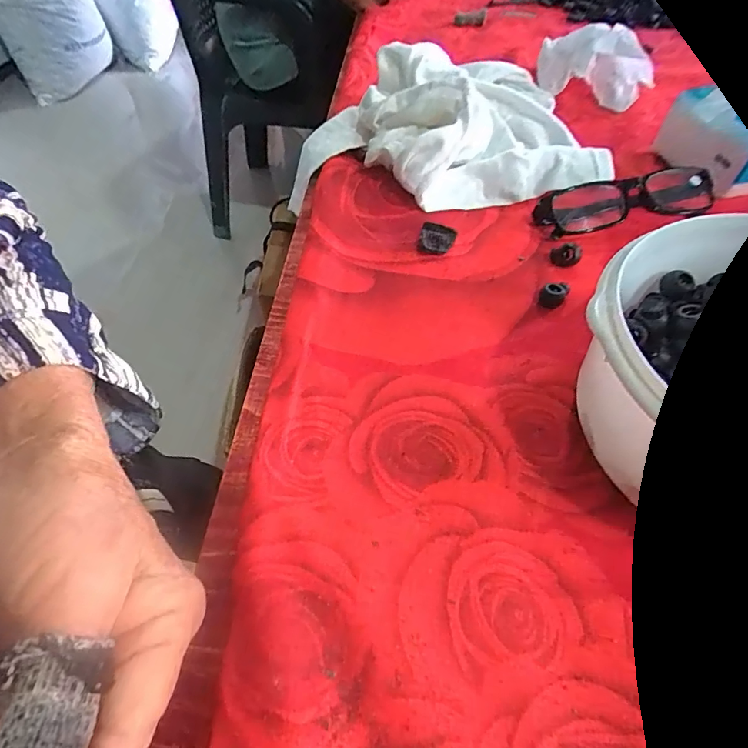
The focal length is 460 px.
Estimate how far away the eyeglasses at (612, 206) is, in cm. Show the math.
Edges: (532, 217), (713, 187)
Real size ≈ 13.5 cm
Size in pixels = √((713 - 532)² + (217 - 187)²) = 183 px
Distance = focal length · real size / size in pixels = 460 · 13.5 / 183 = 33.9 cm
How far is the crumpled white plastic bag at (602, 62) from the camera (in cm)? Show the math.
Edges: (535, 68), (654, 68)
Real size ≈ 12.4 cm
Size in pixels = 654 - 535 = 119 px
Distance = focal length · real size / size in pixels = 460 · 12.4 / 119 = 47.9 cm
